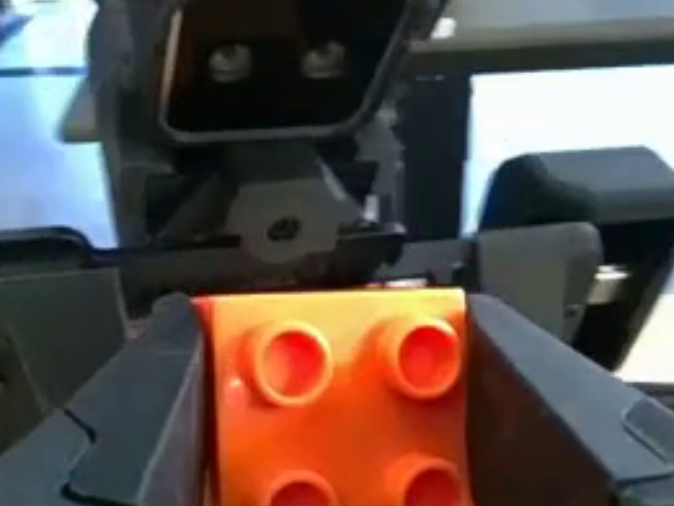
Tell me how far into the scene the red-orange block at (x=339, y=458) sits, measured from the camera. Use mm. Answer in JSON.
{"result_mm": 97}
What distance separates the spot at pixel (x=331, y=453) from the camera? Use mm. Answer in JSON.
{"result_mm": 97}
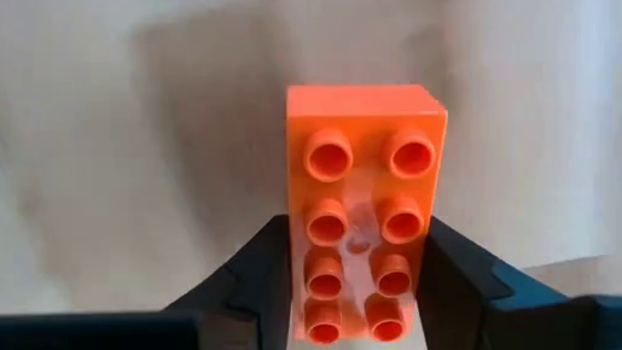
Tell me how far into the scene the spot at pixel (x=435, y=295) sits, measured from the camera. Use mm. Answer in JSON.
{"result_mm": 80}
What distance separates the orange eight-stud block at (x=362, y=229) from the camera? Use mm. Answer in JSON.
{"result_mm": 86}
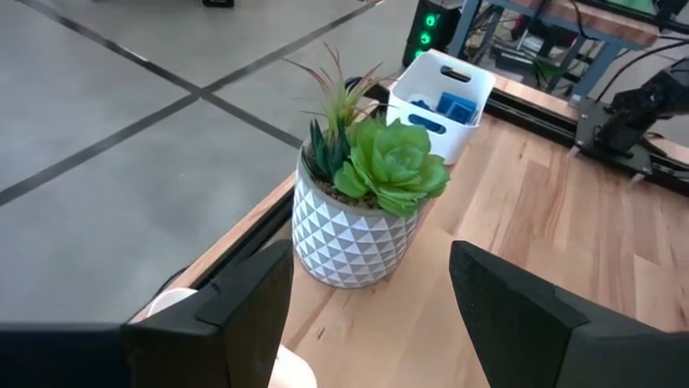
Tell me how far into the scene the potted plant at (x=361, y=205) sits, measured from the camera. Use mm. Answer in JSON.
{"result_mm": 305}
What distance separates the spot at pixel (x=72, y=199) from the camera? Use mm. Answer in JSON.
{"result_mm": 1448}
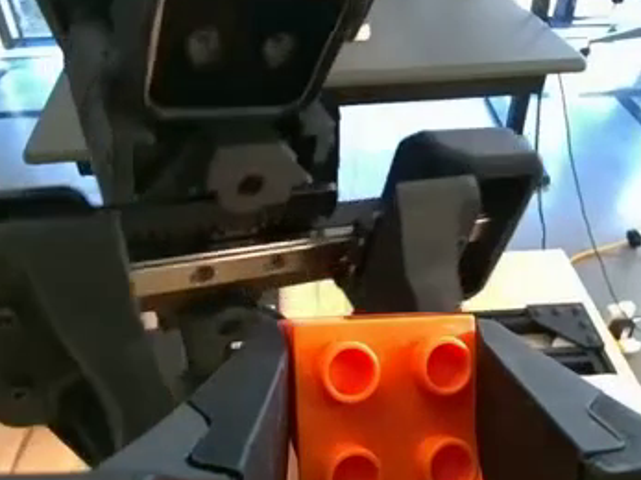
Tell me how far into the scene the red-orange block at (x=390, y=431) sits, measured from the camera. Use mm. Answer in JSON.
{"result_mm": 96}
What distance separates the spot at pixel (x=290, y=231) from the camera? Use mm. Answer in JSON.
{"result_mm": 164}
